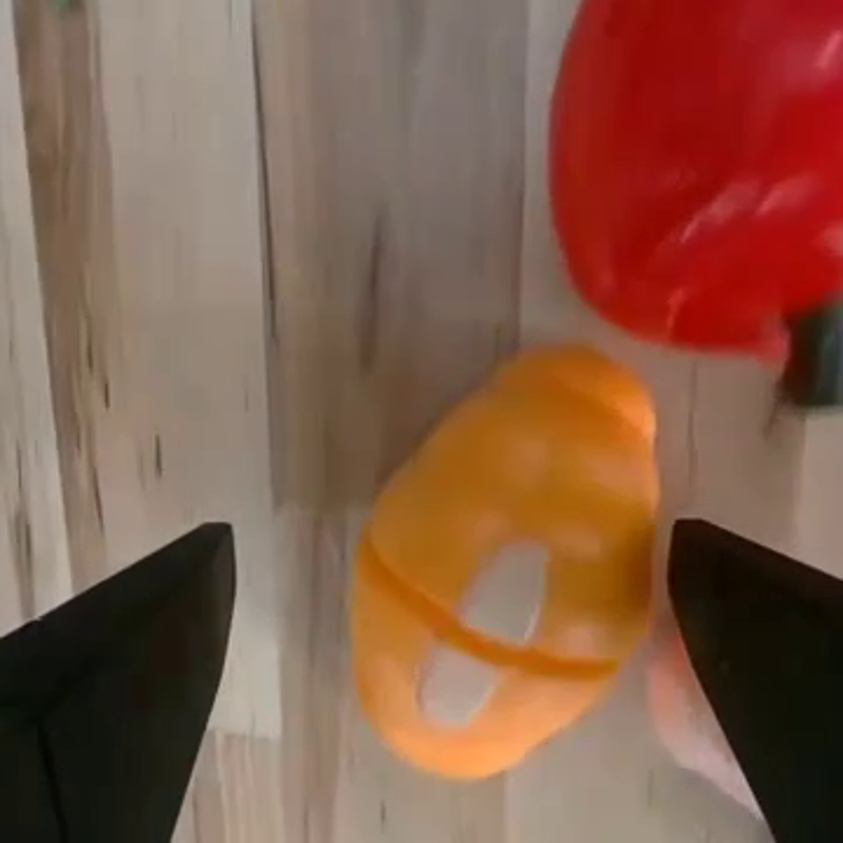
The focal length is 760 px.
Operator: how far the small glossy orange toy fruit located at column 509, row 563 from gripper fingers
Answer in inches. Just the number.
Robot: 0.5
